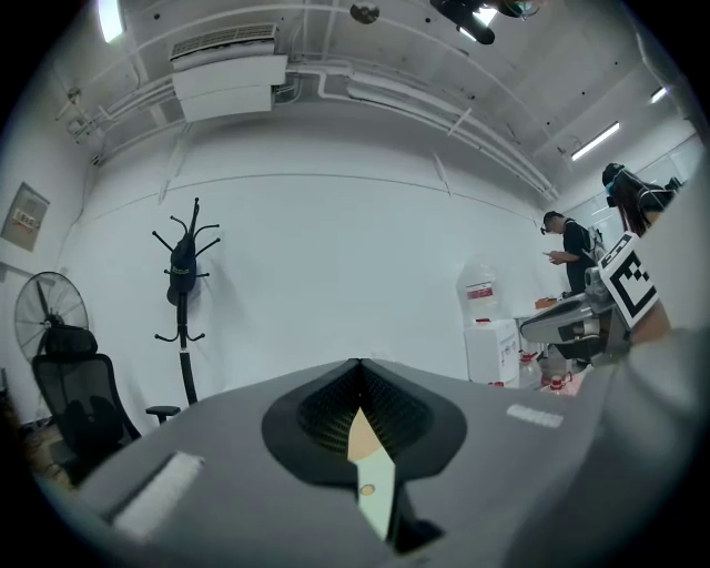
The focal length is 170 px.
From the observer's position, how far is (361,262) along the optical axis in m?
1.024

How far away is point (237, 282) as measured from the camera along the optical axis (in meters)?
0.812

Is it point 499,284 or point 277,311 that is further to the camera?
point 499,284

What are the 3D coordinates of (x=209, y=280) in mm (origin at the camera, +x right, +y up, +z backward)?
(-839, 4, -767)

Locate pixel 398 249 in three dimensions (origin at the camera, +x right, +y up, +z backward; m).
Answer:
(0.285, 0.219, -1.119)

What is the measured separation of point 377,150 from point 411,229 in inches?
34.69

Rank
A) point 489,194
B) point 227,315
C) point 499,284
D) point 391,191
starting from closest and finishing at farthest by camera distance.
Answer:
point 227,315
point 499,284
point 391,191
point 489,194

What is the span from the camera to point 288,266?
906 mm

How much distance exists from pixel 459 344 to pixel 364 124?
229.1 cm

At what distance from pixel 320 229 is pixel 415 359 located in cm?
102.4

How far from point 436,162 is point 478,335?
70.38 inches

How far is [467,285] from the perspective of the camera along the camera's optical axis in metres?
1.119

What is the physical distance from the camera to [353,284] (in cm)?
97.9

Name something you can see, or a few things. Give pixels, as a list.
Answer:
- person [571, 250]

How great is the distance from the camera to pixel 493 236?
1.519 metres

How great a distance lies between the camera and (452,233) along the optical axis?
1.313m

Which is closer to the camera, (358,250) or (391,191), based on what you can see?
(358,250)

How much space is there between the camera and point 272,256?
89.4 centimetres
